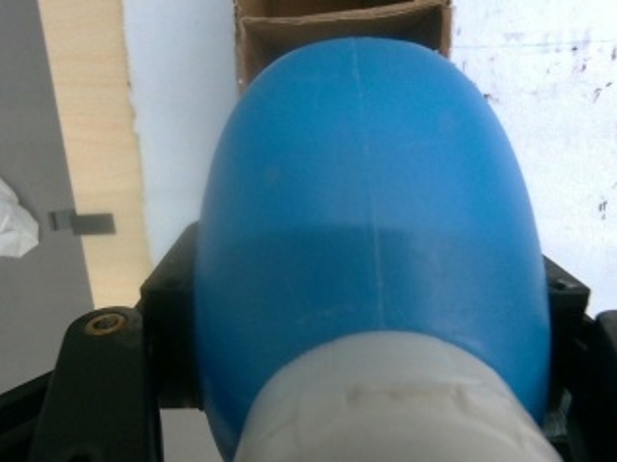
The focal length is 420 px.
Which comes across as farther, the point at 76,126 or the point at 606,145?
the point at 76,126

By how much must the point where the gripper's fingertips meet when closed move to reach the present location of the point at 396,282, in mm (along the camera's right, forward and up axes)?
(5, -51, 0)

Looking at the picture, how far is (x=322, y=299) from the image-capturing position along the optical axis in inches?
2.47

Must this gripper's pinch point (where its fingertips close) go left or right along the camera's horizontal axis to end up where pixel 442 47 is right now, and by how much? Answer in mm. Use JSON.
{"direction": "right", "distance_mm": 55}

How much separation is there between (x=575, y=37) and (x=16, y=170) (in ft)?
4.069

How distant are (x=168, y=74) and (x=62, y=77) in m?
0.105

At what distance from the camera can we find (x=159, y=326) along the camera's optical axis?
77mm

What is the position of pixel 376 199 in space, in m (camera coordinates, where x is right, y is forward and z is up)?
(0.011, 0.066, 0.005)

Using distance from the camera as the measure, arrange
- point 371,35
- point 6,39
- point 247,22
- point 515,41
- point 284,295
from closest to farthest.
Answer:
1. point 284,295
2. point 247,22
3. point 371,35
4. point 515,41
5. point 6,39

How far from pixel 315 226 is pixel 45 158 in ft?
4.048

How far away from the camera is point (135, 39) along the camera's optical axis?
1.185 feet

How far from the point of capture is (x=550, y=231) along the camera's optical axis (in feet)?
1.249

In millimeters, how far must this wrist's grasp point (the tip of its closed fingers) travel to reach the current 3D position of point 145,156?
328

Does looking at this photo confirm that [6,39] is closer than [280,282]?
No

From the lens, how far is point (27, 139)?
3.483 ft

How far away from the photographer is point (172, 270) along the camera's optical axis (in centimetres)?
8.3

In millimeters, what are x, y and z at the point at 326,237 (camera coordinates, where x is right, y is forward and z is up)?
(3, 65, -1)

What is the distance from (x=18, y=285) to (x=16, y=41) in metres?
0.653

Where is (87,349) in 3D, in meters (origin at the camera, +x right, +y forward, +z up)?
(-0.035, 0.065, -0.019)

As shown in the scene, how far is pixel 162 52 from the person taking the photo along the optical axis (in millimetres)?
362

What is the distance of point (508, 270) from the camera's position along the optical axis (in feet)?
0.222

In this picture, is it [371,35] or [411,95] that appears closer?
[411,95]

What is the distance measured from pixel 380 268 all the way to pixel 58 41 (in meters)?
0.426

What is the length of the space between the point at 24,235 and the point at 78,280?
18.2 cm

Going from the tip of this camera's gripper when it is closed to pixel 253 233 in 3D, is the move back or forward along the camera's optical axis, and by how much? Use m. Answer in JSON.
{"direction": "back", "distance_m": 0.046}

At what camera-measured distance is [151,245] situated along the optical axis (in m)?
0.415

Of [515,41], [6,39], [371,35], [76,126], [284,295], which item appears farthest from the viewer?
[6,39]
